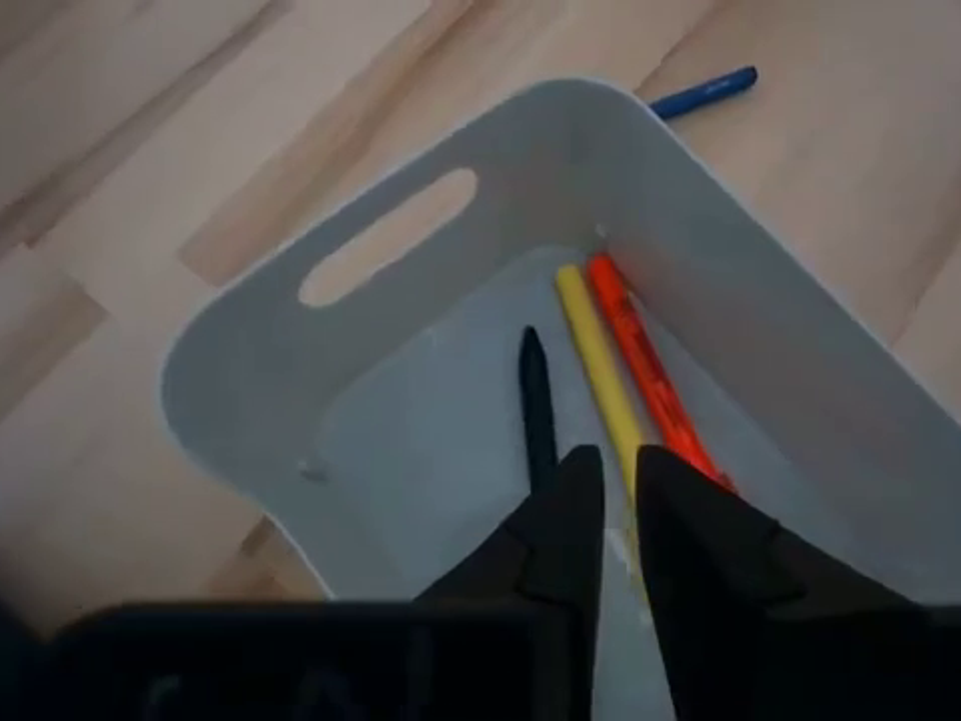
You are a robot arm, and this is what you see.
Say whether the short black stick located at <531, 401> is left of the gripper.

Yep.

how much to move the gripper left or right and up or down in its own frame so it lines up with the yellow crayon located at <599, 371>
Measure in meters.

0.001 m right, 0.022 m down.

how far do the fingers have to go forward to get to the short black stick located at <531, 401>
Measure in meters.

0.108 m.

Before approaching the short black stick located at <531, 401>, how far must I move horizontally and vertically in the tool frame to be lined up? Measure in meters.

0.023 m left, 0.032 m down.

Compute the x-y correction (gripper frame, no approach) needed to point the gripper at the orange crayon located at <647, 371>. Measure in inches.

0.7 in right, 0.9 in down.

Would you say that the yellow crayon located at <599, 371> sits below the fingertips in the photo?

Nope.

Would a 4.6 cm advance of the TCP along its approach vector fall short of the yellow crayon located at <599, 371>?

Yep.

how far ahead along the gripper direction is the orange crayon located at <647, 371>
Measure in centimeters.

11.1 cm.

